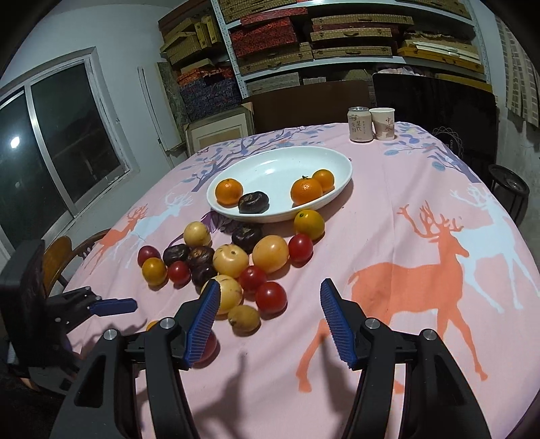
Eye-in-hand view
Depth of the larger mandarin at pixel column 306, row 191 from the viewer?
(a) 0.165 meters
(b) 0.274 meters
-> b
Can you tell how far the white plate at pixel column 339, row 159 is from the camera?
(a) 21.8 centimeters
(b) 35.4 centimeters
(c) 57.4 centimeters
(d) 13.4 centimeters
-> b
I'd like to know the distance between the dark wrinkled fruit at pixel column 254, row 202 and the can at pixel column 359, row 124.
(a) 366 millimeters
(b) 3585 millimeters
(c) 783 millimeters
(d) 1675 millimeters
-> a
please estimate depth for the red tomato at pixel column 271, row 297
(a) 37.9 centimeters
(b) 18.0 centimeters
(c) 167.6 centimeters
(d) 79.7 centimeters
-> b
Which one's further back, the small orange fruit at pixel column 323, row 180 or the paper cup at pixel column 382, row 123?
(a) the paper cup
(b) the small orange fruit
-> a
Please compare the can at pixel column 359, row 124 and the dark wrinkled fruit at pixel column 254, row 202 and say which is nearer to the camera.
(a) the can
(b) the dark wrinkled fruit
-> b
